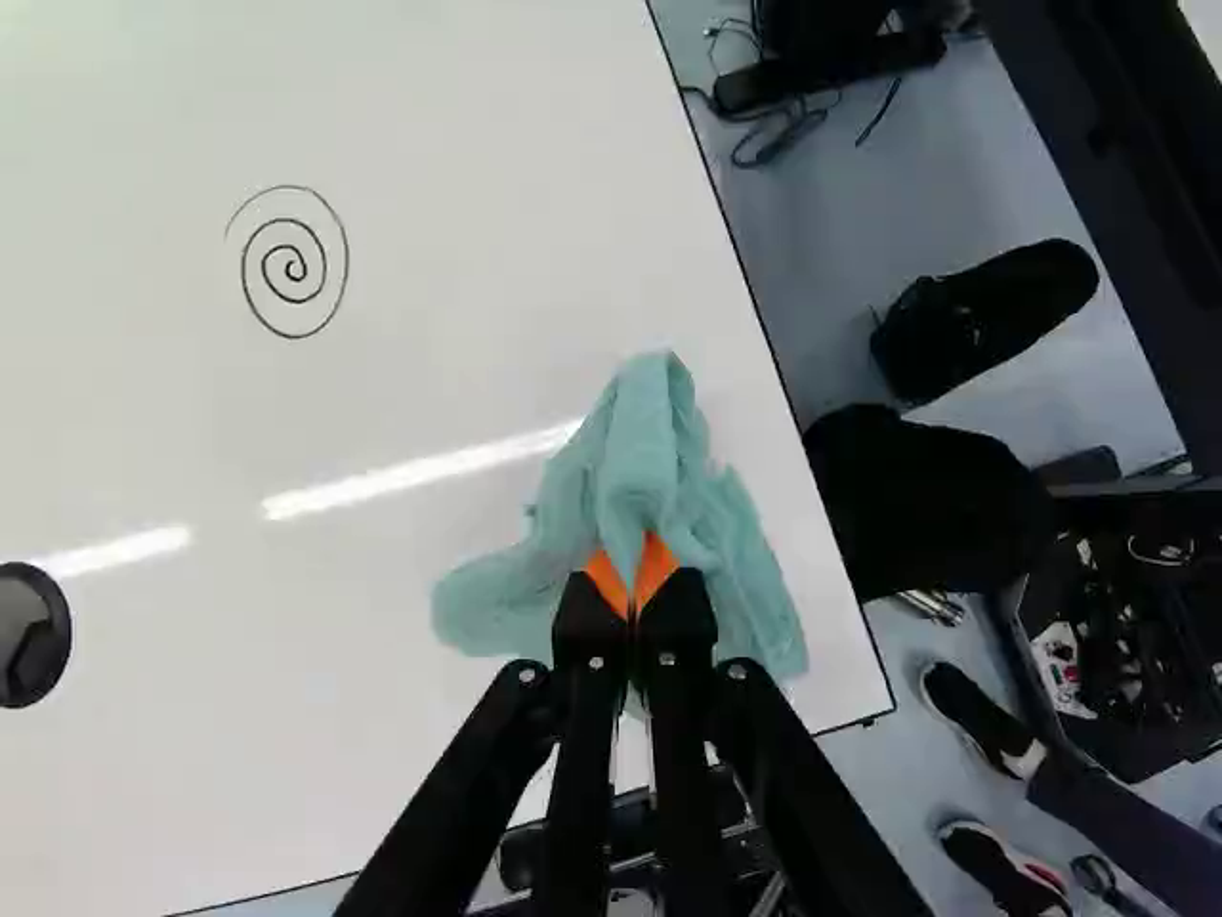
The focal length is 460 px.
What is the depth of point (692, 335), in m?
0.280
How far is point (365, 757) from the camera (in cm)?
24.8
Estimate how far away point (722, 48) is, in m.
1.130
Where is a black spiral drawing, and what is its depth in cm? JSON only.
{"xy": [291, 234], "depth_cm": 28.5}
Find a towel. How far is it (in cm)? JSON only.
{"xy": [634, 472], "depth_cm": 19.1}
